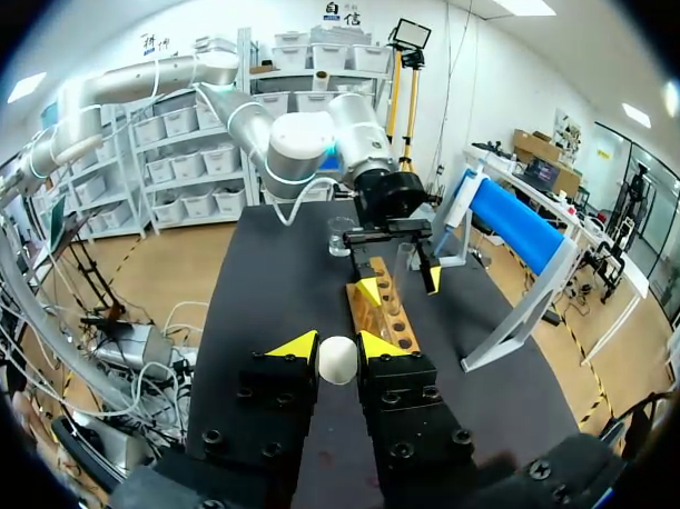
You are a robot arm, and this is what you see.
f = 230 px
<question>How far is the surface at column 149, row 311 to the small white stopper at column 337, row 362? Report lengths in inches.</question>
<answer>approx 71.0 inches</answer>
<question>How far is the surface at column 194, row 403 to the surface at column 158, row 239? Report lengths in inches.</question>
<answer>approx 93.3 inches</answer>
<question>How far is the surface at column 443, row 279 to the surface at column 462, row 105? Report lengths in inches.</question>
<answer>approx 104.9 inches</answer>
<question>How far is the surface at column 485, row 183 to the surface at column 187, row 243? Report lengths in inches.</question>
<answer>approx 89.8 inches</answer>
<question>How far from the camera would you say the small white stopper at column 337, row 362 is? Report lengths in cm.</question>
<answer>About 10.9 centimetres.</answer>
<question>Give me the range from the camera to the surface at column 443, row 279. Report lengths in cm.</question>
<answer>That's 53.5 centimetres.</answer>
